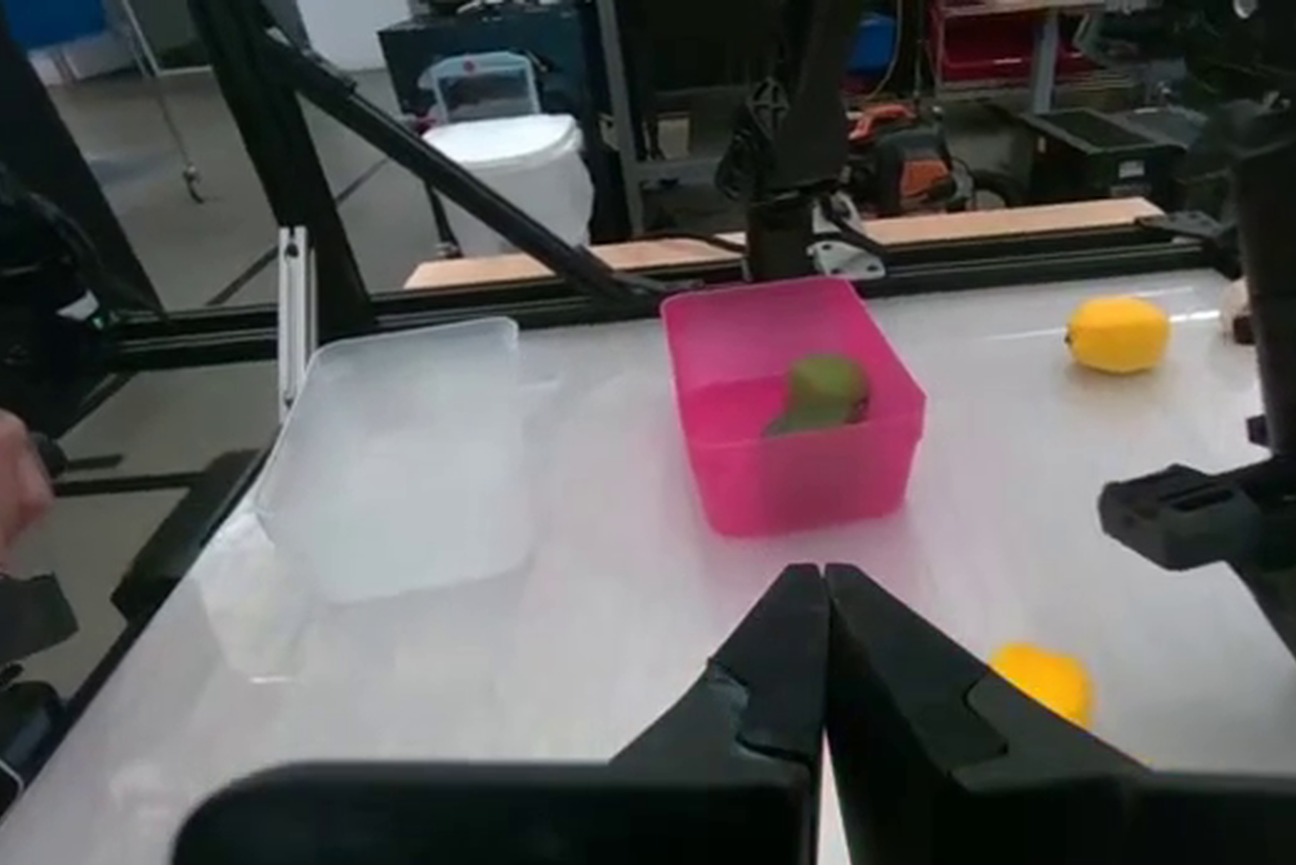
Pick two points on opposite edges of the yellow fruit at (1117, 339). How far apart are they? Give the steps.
True span ~ 5.0 cm
Edges: (1117, 297), (1117, 372)
Span in the image = 372 - 297 = 75 px
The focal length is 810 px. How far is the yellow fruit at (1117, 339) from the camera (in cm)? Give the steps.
Distance from the camera = focal length * true span / span in the image = 810 * 5.0 / 75 = 54.0 cm
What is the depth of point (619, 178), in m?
2.765
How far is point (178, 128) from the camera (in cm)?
425.4
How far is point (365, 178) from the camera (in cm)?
391.1
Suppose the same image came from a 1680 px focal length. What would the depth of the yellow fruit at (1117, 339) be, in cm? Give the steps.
Distance from the camera = focal length * true span / span in the image = 1680 * 5.0 / 75 = 112.0 cm
